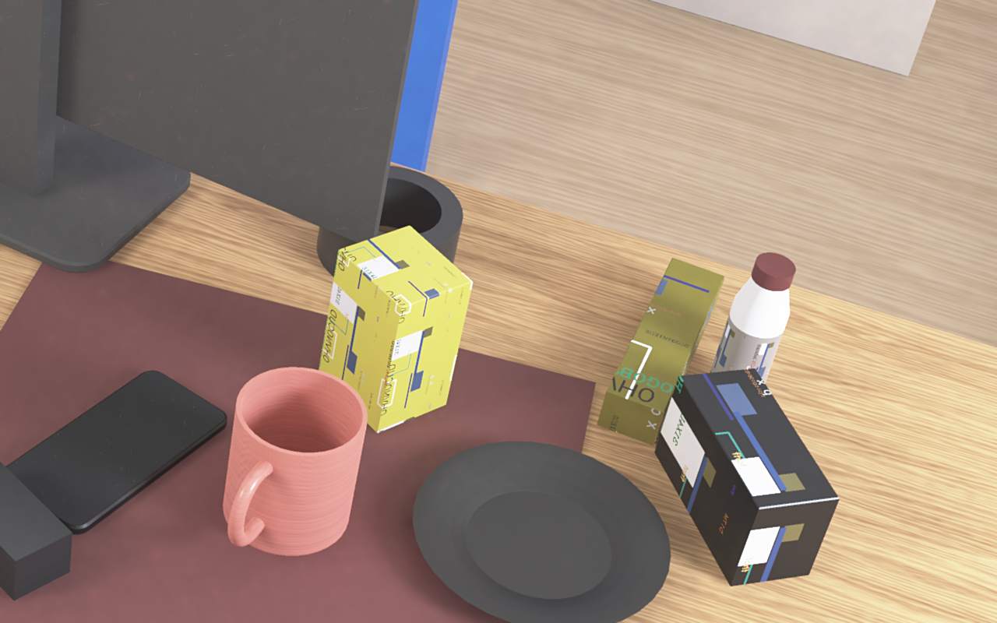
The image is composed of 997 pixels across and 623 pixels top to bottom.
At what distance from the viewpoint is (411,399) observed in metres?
1.389

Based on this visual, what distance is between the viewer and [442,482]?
133.8cm

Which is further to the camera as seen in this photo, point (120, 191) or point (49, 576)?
point (120, 191)

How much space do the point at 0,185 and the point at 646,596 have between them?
0.607 m

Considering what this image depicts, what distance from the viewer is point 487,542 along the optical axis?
131.5 cm

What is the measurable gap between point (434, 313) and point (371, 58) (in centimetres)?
18.1

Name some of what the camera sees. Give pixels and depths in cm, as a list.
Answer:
- box (660, 351): 146.5 cm
- plate (541, 534): 133.0 cm

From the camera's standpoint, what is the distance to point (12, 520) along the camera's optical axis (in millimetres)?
1210

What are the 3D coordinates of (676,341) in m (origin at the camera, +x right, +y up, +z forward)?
(0.135, -0.023, 1.478)

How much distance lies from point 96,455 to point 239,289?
8.89 inches

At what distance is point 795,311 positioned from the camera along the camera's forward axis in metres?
1.595

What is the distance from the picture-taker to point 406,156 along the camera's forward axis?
2905 millimetres

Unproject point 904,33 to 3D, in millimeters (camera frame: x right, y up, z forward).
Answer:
(735, 502, 3521)

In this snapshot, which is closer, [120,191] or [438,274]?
[438,274]

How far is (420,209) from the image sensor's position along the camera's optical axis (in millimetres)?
1564

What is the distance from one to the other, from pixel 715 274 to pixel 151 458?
0.491 metres

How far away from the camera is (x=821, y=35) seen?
3.566 m

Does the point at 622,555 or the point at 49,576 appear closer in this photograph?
the point at 49,576
